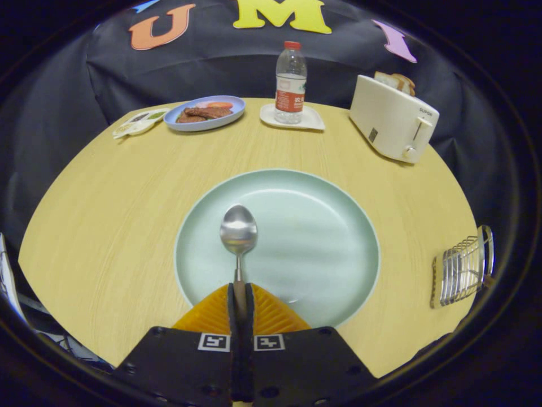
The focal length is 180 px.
(1) Find the depth of the round wooden counter @ column 115, row 215. [centimeters] Round it. Digits only.
Solution: 19
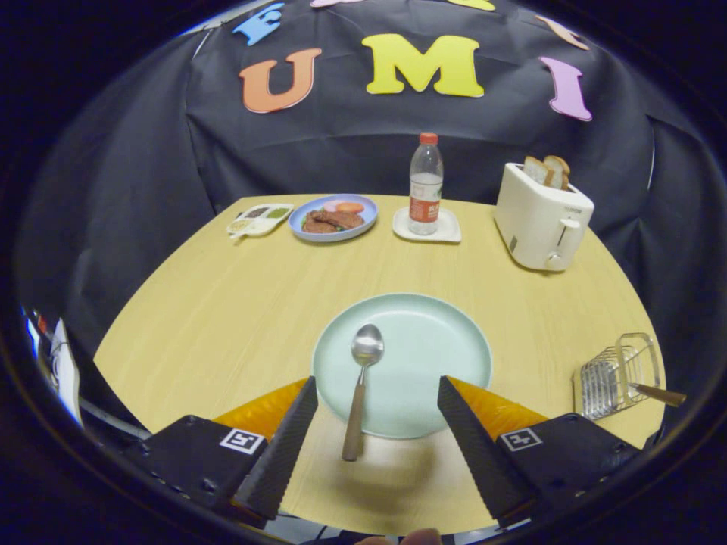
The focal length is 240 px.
(2) Find the depth of the spot at pixel column 517, row 328. [centimeters] Round it. Digits only.
Solution: 28
